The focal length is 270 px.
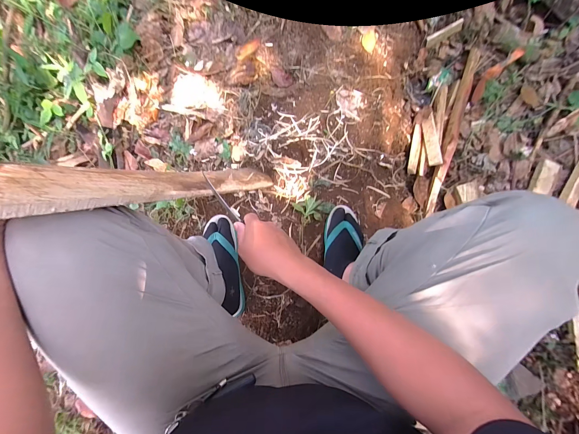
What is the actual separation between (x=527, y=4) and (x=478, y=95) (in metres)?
0.430

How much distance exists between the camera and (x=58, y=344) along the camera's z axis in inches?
10.77

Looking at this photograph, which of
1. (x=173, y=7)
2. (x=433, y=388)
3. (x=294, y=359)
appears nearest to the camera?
(x=433, y=388)

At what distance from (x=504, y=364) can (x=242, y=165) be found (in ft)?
2.206

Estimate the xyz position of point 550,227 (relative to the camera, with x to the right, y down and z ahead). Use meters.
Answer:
(0.278, 0.011, 0.285)

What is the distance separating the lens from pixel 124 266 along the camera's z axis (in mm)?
301

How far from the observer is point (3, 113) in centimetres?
95.8

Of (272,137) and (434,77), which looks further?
(434,77)

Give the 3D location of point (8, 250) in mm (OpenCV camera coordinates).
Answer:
(-265, 32, 253)

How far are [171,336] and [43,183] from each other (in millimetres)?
217

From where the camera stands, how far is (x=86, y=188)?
0.290 metres

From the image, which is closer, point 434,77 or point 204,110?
point 204,110

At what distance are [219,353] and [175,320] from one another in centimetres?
8.2

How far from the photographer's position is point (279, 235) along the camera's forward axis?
15.59 inches

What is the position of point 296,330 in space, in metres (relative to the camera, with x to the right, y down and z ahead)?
(0.019, 0.296, 0.697)

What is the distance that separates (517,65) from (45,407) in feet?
4.973

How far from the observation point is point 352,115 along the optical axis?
0.787 m

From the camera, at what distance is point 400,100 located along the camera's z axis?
886 millimetres

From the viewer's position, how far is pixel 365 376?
37.2 centimetres

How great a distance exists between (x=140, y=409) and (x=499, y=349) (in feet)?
1.400

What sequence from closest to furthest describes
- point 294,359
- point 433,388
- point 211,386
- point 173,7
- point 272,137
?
point 433,388 < point 211,386 < point 294,359 < point 272,137 < point 173,7

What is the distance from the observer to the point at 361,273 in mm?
549

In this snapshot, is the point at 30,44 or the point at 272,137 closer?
the point at 272,137
